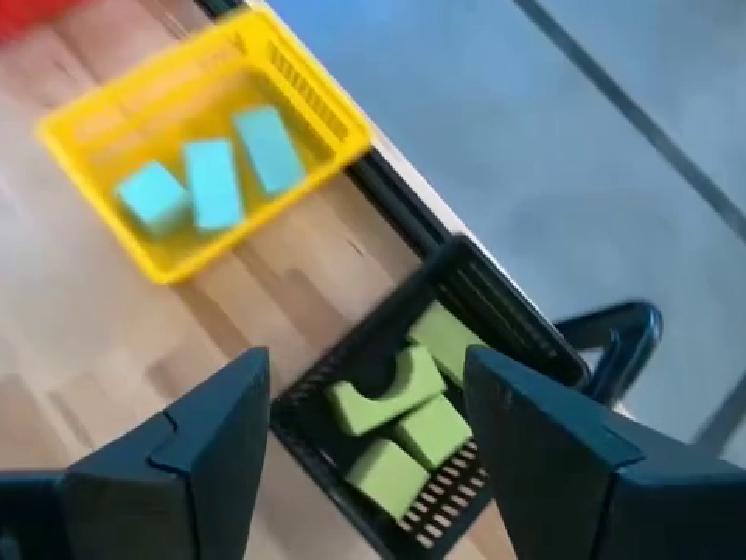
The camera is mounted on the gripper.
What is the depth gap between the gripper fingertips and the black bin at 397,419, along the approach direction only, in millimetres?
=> 152 millimetres
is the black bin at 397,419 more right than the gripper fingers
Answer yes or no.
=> yes
